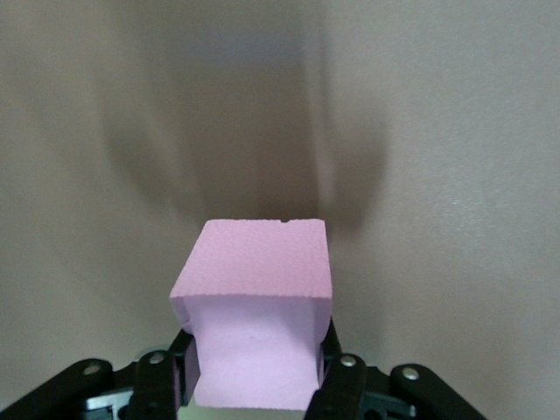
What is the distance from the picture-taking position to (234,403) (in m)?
0.145

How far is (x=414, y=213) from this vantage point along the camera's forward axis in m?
0.169

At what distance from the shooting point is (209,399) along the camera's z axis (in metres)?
0.145

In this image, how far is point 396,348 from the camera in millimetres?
202

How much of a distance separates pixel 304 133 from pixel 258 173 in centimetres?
3.2

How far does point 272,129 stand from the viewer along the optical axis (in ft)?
0.550

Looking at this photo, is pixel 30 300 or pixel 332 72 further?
pixel 30 300

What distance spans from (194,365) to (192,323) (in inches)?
0.79

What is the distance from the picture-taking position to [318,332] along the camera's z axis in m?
0.125

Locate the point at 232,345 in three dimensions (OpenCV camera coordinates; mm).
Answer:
(-19, 51, 130)

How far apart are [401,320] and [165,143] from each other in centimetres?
16.5

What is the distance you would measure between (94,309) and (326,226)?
0.600 feet

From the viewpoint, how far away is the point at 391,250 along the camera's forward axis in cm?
17.9

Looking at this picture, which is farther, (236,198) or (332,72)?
(236,198)

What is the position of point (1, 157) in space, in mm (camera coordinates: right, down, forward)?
(-177, -36, 211)

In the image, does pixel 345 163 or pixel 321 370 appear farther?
pixel 345 163

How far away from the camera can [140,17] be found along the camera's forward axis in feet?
0.531

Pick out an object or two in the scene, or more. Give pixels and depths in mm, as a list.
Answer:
- pink block (253, 297): 119 mm
